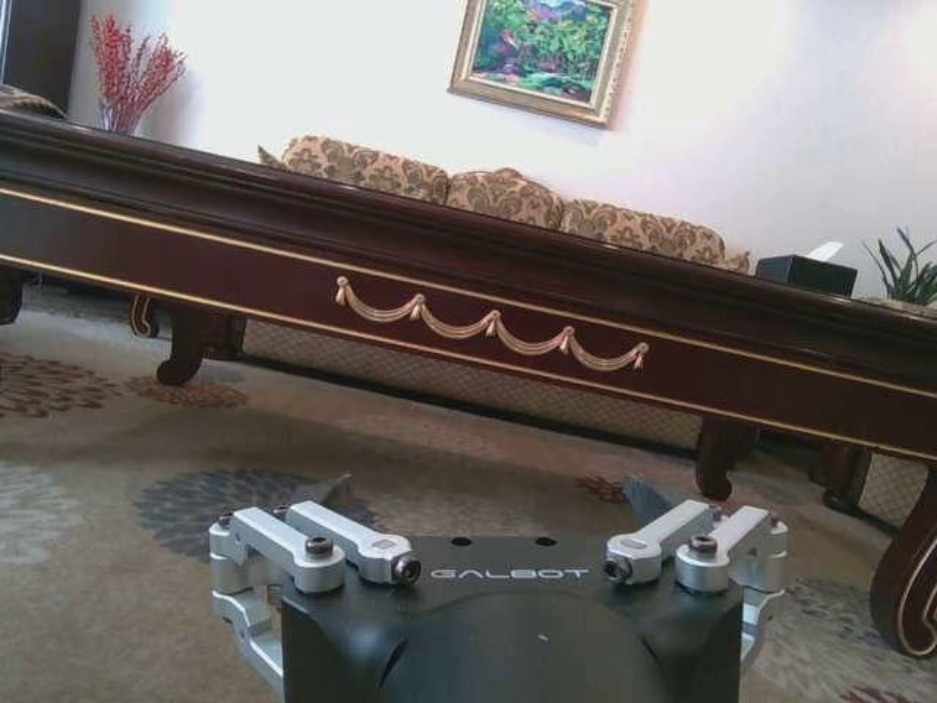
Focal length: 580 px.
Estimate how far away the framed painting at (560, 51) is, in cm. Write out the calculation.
True span ≈ 78.4 cm
Edges: (462, 31), (622, 64)
Apparent span = sqrt((622 - 462)^2 + (64 - 31)^2) = 163 px
Distance = focal length * true span / apparent span = 580 * 78.4 / 163 = 279.0 cm
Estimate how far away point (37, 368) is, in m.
1.40
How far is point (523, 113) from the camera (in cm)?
279.4
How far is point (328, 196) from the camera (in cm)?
76.8
